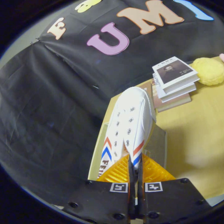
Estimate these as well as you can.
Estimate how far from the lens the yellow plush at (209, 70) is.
0.232 meters
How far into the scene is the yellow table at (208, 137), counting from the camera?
0.213 meters
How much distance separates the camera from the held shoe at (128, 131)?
0.136 meters
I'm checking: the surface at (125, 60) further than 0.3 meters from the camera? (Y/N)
Y
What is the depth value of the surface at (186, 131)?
0.294 meters
